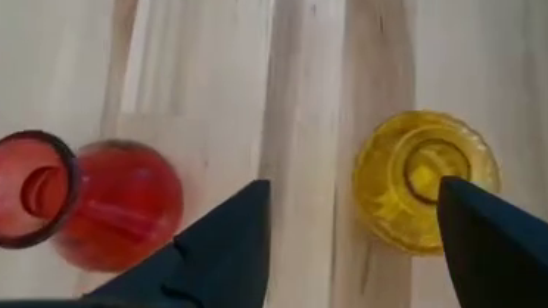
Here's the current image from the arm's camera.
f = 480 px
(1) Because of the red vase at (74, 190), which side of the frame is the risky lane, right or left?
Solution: left
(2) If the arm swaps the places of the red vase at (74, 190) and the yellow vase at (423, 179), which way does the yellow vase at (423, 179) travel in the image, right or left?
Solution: left
